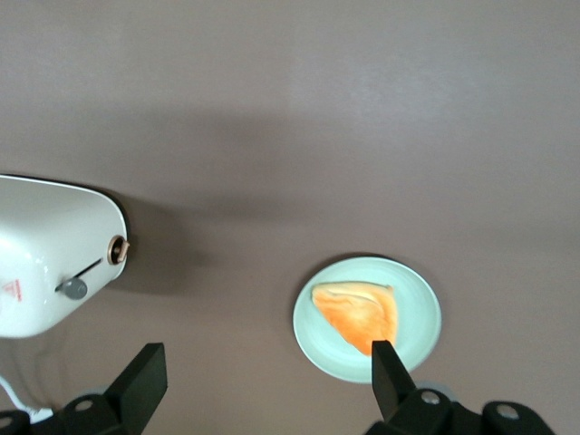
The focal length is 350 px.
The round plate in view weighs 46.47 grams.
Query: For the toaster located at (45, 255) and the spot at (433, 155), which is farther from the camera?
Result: The spot at (433, 155).
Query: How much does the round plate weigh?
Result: 46.47 grams
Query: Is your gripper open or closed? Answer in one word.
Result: Open
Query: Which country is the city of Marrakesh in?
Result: Morocco
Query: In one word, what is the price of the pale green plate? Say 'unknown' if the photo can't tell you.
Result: Unknown
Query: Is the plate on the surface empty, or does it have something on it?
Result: It has something on it
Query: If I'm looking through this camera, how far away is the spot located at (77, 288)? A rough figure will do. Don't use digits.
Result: Three hundred fifty-one millimetres.
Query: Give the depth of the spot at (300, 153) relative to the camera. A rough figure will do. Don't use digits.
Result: Four hundred thirty-nine millimetres.
